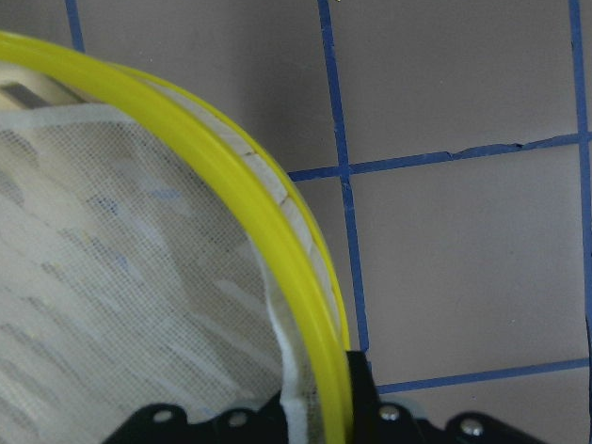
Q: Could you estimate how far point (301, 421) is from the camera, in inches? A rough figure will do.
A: 4 inches
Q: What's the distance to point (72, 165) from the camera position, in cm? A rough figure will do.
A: 18 centimetres
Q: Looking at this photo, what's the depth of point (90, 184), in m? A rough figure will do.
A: 0.18 metres
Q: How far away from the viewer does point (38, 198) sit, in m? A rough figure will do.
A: 0.19 metres
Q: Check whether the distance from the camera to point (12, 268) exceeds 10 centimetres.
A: yep
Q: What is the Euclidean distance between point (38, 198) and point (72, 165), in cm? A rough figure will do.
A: 2 centimetres
